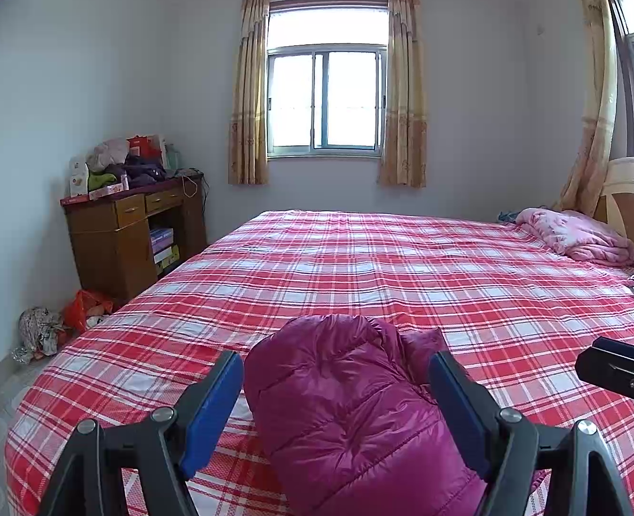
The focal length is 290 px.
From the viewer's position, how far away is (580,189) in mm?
1155

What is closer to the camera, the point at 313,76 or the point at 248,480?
the point at 248,480

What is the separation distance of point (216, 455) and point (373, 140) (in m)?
2.333

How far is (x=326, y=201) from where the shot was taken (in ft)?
7.568

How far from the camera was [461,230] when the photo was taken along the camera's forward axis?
1208mm

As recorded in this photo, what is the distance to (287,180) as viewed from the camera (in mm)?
2287

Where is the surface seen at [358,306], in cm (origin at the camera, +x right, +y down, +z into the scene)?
(8.2, 9.5, 56.8)

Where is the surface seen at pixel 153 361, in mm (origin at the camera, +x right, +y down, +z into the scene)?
(-251, 152, 376)

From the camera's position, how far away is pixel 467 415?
0.249 feet

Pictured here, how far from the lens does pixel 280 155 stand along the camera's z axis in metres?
2.255

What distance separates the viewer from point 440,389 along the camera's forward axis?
0.100 m

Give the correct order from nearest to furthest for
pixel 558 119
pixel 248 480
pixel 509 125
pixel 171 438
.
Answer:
pixel 171 438 < pixel 248 480 < pixel 558 119 < pixel 509 125

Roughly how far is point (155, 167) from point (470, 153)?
7.759ft

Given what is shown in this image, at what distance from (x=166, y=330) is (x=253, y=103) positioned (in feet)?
6.814

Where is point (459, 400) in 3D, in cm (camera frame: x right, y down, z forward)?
(4.9, 4.9, 8.4)

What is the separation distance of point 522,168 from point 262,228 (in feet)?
7.056

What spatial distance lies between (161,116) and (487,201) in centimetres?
292.2

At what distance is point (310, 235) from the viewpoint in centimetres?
107.4

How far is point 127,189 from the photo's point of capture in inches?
57.39

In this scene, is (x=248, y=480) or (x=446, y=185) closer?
(x=248, y=480)

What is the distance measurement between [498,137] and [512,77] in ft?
2.013

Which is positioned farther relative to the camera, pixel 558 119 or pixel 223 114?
pixel 223 114

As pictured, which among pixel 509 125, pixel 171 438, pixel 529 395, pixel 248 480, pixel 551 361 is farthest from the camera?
pixel 509 125
